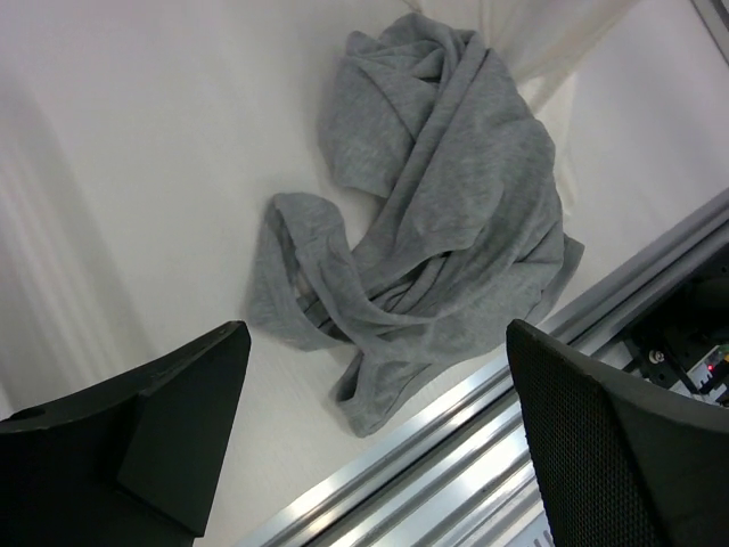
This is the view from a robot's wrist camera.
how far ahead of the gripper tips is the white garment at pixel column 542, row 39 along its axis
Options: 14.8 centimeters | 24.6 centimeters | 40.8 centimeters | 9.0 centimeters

24.6 centimeters

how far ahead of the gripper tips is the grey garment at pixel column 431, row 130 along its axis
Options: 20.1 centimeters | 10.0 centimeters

20.1 centimeters

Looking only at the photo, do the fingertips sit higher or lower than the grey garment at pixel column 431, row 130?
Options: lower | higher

lower

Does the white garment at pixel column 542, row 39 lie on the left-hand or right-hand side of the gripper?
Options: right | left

right

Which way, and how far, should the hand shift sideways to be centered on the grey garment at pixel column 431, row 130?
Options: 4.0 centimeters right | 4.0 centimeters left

4.0 centimeters right

